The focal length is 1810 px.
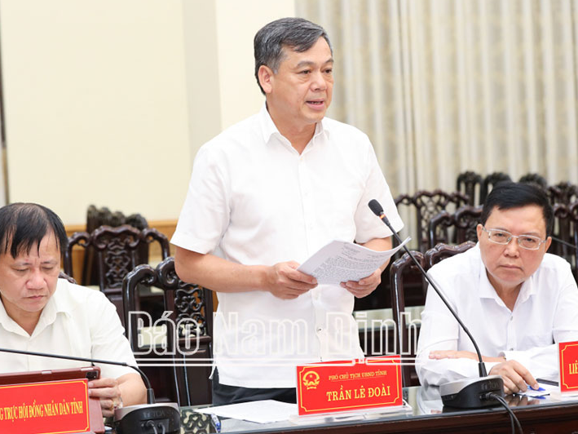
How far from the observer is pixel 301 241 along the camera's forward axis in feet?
12.8

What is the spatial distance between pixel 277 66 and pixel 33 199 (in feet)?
24.6

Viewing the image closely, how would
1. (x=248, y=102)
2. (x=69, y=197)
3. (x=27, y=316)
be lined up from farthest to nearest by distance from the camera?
(x=69, y=197) > (x=248, y=102) > (x=27, y=316)

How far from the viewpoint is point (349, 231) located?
4.01 metres

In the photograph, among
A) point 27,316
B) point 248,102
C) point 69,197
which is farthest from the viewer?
point 69,197

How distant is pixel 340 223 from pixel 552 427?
731 millimetres

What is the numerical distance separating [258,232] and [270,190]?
0.10 meters

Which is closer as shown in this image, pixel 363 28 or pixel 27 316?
pixel 27 316

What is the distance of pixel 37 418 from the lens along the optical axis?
10.1 ft

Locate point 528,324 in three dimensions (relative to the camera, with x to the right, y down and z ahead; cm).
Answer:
(59, 26, 448)

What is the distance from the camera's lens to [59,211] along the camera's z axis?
11.4m

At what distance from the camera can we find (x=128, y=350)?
12.8 feet

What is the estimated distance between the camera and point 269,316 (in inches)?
153

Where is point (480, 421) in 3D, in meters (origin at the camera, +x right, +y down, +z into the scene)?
(0.36, 0.38, 3.41)

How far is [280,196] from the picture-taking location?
154 inches

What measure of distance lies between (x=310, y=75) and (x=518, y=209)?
0.76m

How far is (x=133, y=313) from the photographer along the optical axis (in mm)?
4857

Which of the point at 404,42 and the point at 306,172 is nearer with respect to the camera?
the point at 306,172

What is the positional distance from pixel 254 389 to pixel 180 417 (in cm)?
51

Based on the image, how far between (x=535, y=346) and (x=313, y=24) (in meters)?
1.06

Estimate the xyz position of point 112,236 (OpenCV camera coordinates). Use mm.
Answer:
(-744, 84, 7653)

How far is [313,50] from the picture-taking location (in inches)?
153

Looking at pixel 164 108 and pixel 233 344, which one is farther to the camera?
pixel 164 108
